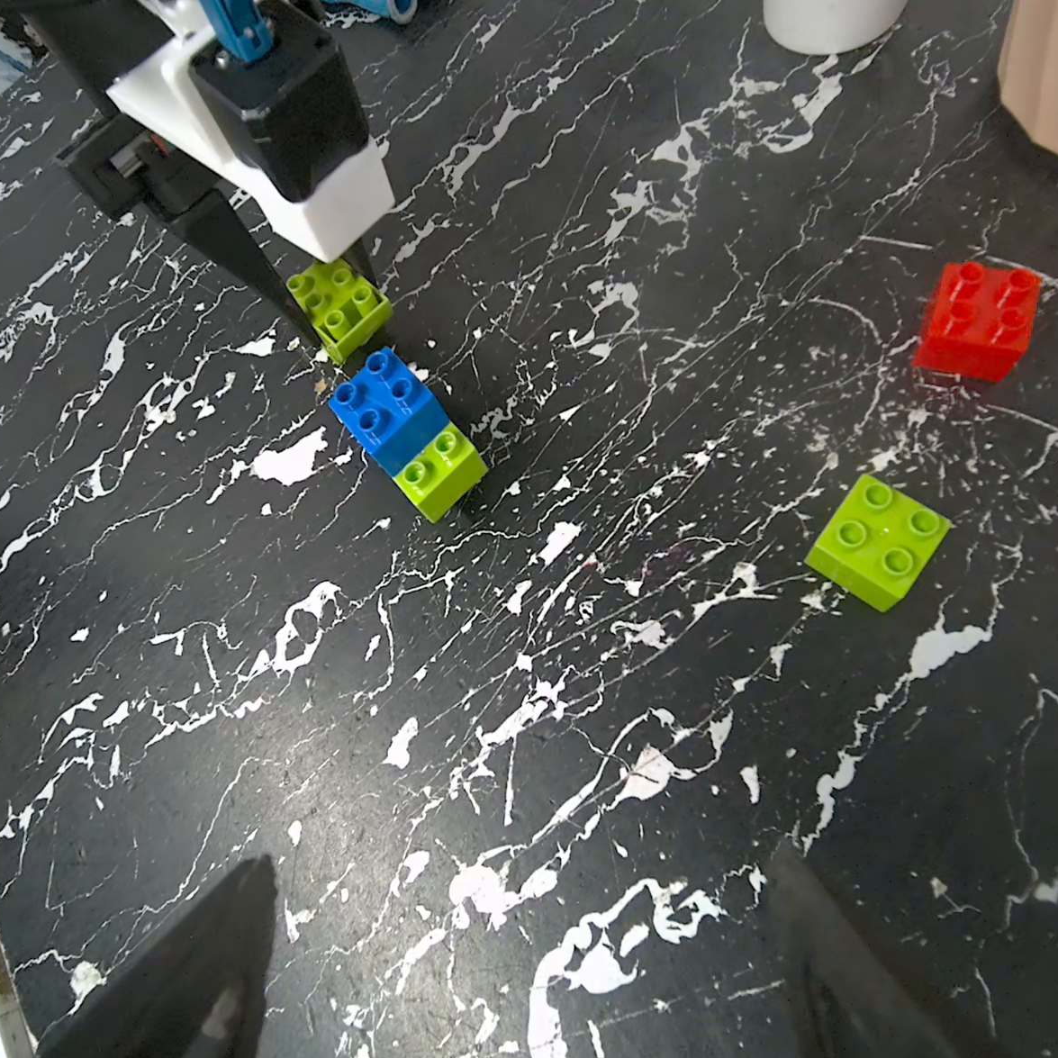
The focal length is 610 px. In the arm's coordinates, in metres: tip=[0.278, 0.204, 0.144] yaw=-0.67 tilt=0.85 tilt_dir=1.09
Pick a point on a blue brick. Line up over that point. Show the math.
Blue brick: pixel (381, 411)
Going straight down, the gripper lands at: (609, 842)
Offset right in the image ≈ -0.071 m
Offset up in the image ≈ 0.135 m
Image right, in the arm's axes = (cos(yaw), sin(yaw)) = (cos(-0.67), sin(-0.67)) = (0.784, -0.621)
Image up, in the arm's axes = (-sin(yaw), cos(yaw)) = (0.621, 0.784)
Move = offset right · image right + offset up · image up = -0.071 · (0.784, -0.621) + 0.135 · (0.621, 0.784) = (0.028, 0.150) m
Goal = tip + move = (0.278, 0.204) + (0.028, 0.150) = (0.306, 0.354) m
Length of the move = √(0.028² + 0.150²) = 0.153 m
Already lined up (within 0.02 m)? 0.153 ≥ 0.02, so no
